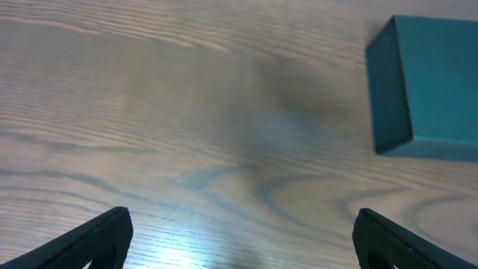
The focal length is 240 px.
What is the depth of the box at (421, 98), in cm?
32.7
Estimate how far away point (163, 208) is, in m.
0.326
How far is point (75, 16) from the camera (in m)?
0.414
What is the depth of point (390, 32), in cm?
33.4
